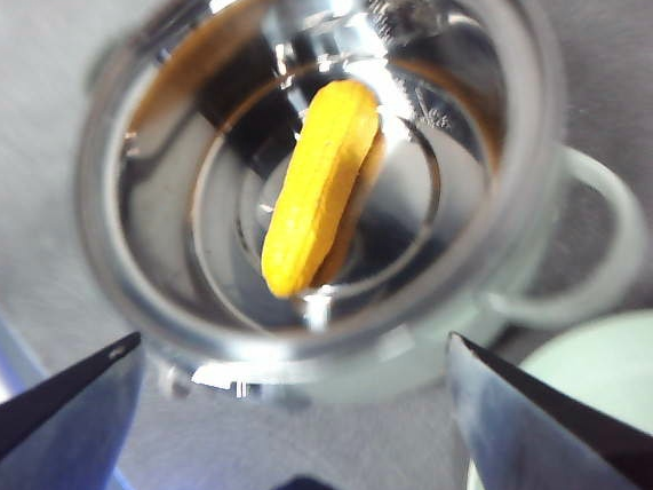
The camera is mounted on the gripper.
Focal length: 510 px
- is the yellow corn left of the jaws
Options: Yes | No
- No
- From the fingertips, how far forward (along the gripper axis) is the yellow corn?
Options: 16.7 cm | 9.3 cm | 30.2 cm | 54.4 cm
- 16.7 cm
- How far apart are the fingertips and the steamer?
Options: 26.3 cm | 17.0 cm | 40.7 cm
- 17.0 cm
